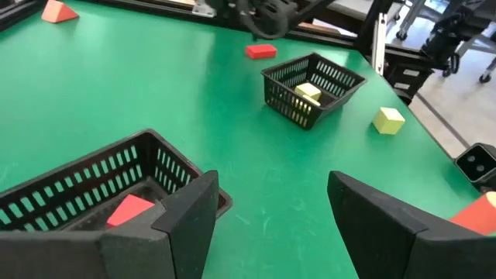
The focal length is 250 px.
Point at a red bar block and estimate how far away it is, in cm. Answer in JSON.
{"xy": [259, 51], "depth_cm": 51.4}
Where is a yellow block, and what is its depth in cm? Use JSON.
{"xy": [388, 122], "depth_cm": 39.0}
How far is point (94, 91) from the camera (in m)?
0.35
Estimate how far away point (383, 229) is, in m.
0.07
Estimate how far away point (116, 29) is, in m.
0.49
